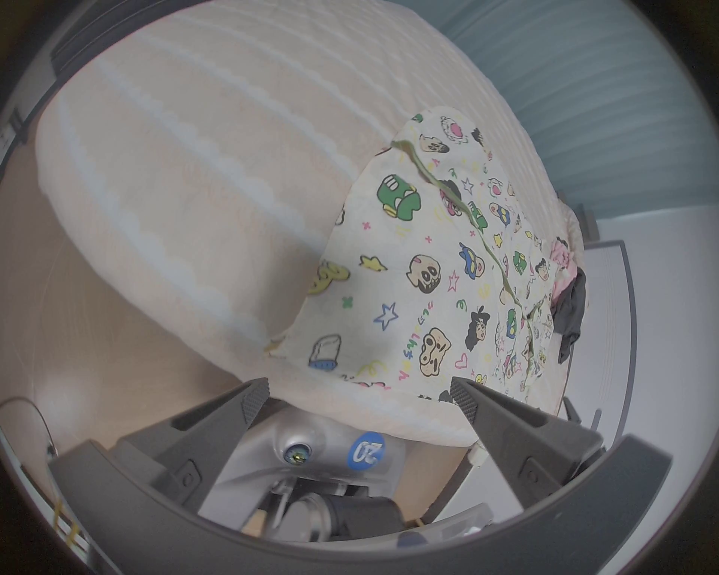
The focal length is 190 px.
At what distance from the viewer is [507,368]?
279mm

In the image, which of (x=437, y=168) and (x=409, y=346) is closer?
(x=409, y=346)

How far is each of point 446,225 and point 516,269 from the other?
22.6cm

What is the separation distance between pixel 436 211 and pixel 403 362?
16.0 centimetres

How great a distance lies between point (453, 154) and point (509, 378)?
387 mm

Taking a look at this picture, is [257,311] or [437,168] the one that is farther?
[437,168]

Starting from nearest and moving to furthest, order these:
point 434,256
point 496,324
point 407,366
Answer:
point 407,366 → point 434,256 → point 496,324

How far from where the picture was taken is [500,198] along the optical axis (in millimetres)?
288

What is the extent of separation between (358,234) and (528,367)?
0.459m

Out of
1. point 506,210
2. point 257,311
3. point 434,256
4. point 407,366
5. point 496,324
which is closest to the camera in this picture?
point 257,311

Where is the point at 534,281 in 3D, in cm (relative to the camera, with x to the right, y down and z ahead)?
(40.1, -1.4, 35.0)

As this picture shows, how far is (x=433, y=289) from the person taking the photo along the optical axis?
0.614 ft

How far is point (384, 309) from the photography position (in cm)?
16.0

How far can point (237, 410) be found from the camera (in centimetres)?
6.3

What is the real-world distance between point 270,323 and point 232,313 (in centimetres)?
2.7

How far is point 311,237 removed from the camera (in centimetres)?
14.1

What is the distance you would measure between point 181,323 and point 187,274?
3.8cm

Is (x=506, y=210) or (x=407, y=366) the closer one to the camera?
(x=407, y=366)

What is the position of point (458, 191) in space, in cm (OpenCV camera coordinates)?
(13.0, -12.5, 22.0)

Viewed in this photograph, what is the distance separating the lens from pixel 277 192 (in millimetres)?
130

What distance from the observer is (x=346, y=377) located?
0.145 metres

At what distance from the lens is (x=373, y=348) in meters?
0.153

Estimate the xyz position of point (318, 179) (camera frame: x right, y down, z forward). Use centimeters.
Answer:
(-3.3, -8.8, 14.5)
